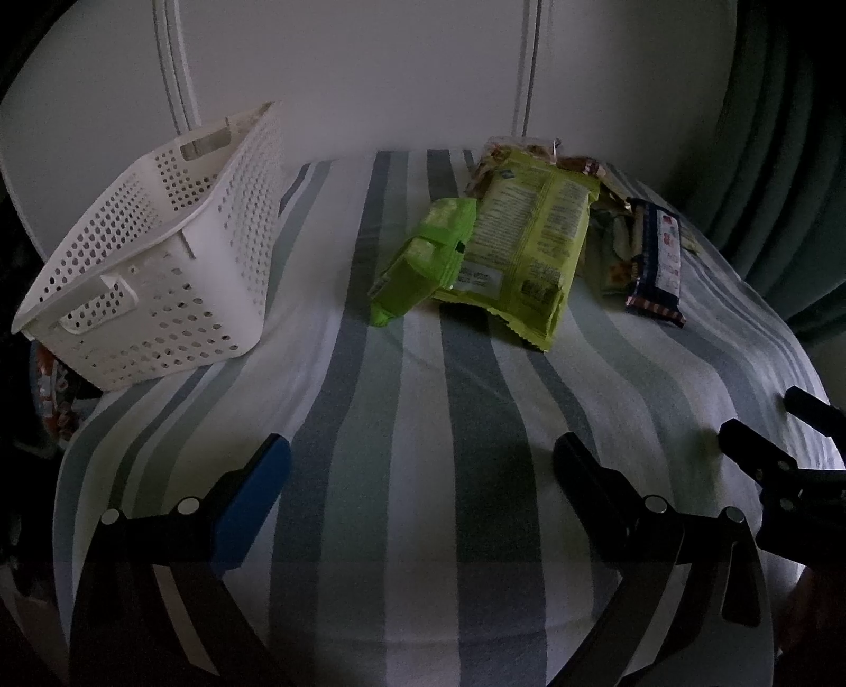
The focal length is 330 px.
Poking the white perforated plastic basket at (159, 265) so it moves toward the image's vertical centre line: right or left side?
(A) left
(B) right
(A)
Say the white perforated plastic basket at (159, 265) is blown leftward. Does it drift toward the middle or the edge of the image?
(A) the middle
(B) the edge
(B)
